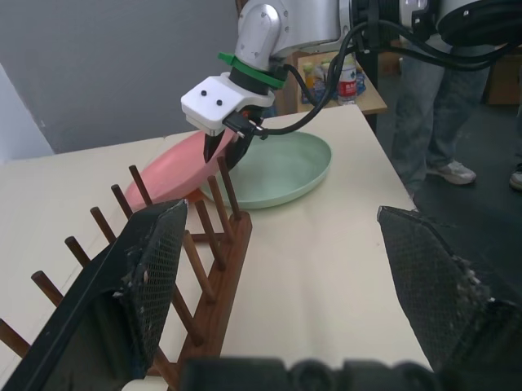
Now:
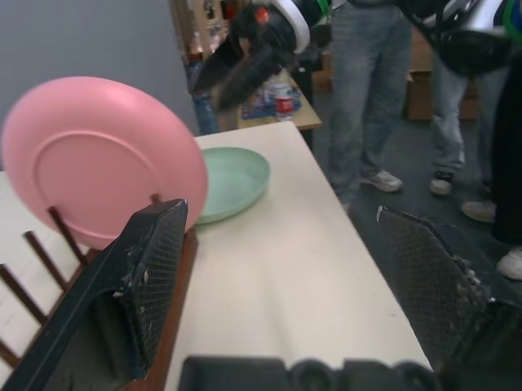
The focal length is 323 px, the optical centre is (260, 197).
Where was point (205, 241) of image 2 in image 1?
[259, 226]
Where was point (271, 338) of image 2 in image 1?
[324, 333]
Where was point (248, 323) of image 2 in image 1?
[301, 315]
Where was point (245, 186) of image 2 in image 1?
[304, 171]
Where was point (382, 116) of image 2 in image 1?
[458, 100]
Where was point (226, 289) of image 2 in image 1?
[279, 277]
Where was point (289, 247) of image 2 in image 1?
[348, 238]
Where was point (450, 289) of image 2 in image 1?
on the gripper
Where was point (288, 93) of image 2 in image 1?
[352, 75]
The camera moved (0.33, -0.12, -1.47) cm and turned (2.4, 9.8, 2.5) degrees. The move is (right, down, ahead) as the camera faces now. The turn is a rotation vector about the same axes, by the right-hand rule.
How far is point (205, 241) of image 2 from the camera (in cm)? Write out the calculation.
In image 1: (259, 226)
Lens distortion: small
Without the rotation = (259, 226) rotated by (-2.4, -9.8, -2.5) degrees = (205, 242)
Parallax in y = 242 - 241 = 1 px, too small to triangulate
Estimated depth ≈ 36.9 cm
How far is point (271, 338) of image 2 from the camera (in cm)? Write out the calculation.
In image 1: (324, 333)
Lens distortion: small
Without the rotation = (324, 333) rotated by (-2.4, -9.8, -2.5) degrees = (275, 344)
Parallax in y = 344 - 338 = 6 px, too small to triangulate
Estimated depth ≈ 26.2 cm
